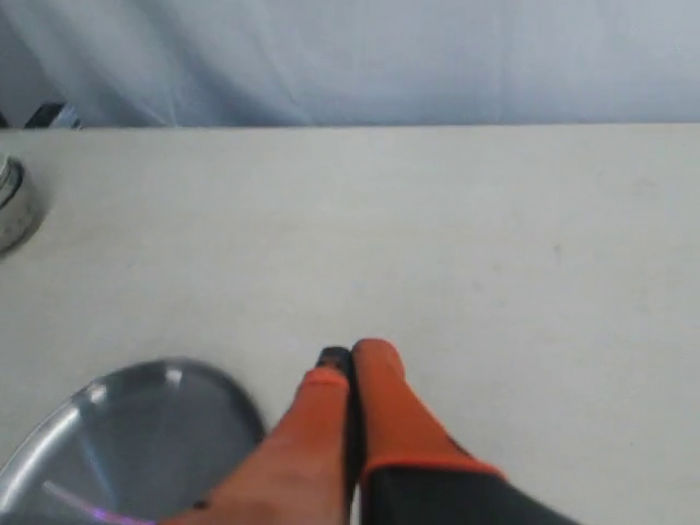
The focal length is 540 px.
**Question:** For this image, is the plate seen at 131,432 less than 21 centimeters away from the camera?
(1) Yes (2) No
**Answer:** 2

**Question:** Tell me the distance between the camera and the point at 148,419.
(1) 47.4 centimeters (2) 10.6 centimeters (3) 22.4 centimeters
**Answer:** 1

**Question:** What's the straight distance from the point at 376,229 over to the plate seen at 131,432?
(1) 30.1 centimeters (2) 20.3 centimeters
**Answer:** 1

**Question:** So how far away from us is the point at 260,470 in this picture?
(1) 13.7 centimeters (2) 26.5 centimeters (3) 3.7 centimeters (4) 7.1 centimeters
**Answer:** 4

